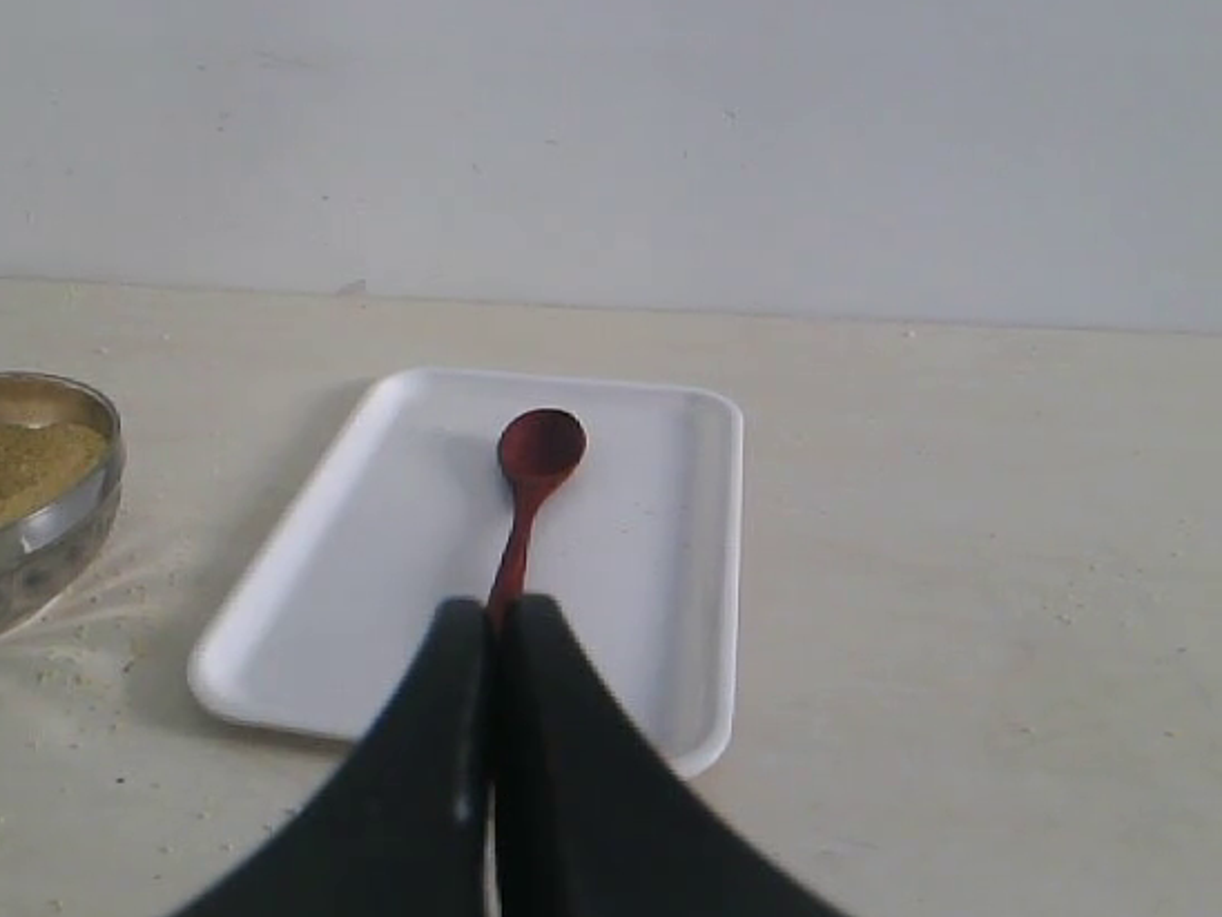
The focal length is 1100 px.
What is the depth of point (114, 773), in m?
0.38
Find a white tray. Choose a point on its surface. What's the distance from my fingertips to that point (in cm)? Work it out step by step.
Where the fingertips would meet: pixel (497, 673), depth ~ 12.0 cm
White tray: pixel (398, 527), depth ~ 49.2 cm
Forward = object depth - fingertip depth = 49.2 - 12.0 = 37.2 cm
Right of the fingertips ~ -4.7 cm
Down from the fingertips ~ 3.4 cm
Straight-line distance = sqrt(forward**2 + right**2 + down**2) = sqrt(37.2**2 + (-4.7)**2 + 3.4**2) = 37.6 cm
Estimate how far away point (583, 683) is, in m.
0.10
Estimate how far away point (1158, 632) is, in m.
0.43
